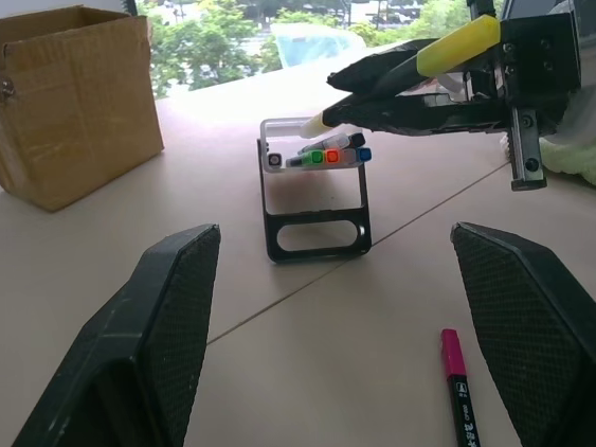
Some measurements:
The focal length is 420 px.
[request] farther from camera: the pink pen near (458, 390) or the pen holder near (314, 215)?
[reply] pen holder
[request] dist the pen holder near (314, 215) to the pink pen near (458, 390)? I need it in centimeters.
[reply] 14.7
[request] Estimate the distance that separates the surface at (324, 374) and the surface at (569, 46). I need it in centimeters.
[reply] 20.1
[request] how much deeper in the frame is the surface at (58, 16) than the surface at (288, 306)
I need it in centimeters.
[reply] 11.0
